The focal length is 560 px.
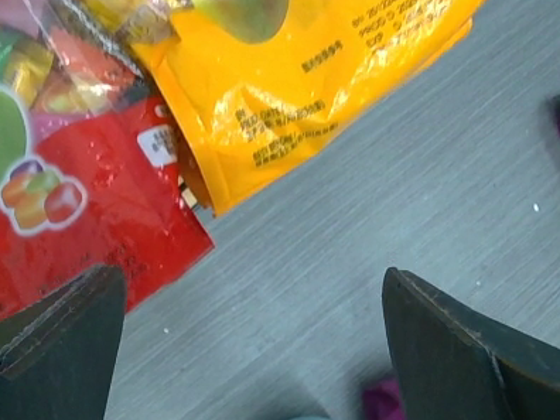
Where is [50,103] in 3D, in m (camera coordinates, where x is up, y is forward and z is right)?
(0.034, 0.176, -0.074)

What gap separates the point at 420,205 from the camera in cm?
43.4

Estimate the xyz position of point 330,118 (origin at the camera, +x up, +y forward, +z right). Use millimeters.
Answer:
(31, 188, 17)

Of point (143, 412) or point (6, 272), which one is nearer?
point (6, 272)

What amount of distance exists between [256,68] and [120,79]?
0.046 meters

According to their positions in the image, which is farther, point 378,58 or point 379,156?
point 379,156

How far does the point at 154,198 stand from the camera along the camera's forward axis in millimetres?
172

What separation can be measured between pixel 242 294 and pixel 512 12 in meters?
0.324

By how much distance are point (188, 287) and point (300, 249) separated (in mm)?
86

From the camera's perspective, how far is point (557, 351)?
0.088 meters

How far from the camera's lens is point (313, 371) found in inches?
15.92

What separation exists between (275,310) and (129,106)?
25.0 centimetres

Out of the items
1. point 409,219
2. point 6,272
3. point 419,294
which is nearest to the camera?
point 419,294

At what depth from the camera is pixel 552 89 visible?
0.467 m

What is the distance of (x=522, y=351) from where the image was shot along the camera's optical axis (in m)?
0.088

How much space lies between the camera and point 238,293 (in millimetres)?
400

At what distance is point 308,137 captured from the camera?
0.631 feet

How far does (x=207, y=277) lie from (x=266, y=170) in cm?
21.8

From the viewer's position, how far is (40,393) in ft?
0.299

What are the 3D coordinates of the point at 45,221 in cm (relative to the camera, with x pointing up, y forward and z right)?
(-0.3, 17.0, -7.3)

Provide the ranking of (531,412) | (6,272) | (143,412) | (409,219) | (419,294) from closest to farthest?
(531,412)
(419,294)
(6,272)
(143,412)
(409,219)

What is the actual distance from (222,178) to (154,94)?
0.122 feet

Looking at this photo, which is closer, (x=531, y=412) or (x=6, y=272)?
(x=531, y=412)
